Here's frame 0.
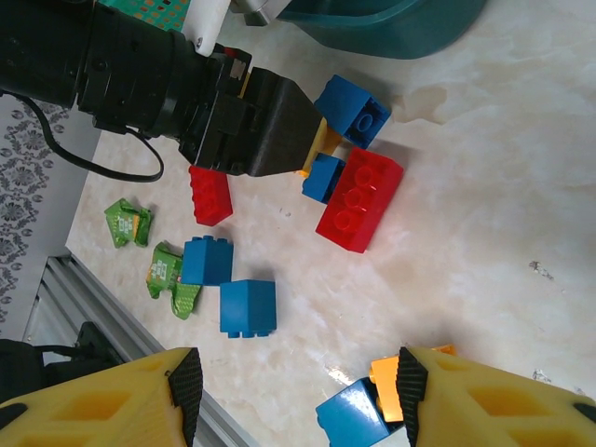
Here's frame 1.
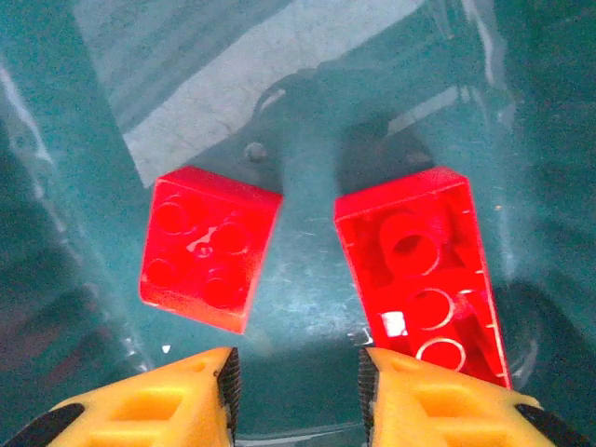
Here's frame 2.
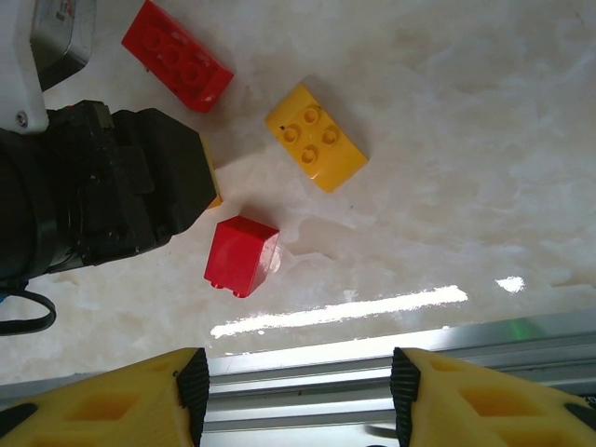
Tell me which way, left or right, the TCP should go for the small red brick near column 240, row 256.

left

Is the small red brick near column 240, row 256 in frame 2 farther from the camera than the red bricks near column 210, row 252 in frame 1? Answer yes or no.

yes

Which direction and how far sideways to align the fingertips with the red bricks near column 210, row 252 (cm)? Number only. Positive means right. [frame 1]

-2.3

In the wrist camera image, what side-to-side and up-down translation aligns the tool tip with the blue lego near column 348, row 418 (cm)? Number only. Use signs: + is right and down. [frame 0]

(+2.8, +11.6)

